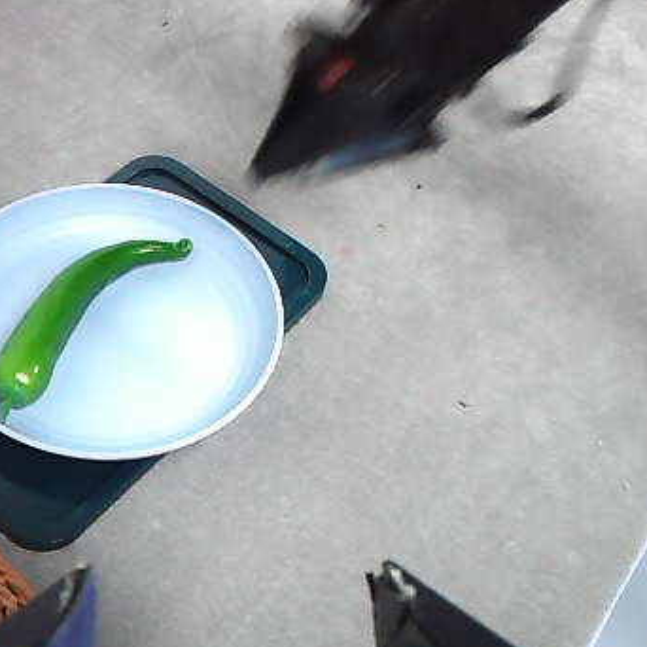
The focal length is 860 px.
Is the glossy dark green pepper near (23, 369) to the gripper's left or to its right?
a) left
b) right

a

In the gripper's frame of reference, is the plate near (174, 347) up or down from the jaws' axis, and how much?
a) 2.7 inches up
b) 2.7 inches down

b

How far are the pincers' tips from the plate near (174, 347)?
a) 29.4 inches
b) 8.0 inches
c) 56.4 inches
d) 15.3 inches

d

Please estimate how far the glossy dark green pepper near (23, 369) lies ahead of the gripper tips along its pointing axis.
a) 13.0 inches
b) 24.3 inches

a

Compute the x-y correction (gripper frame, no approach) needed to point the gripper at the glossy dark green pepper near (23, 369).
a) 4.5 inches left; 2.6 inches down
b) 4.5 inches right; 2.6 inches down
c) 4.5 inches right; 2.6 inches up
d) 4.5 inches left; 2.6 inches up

a

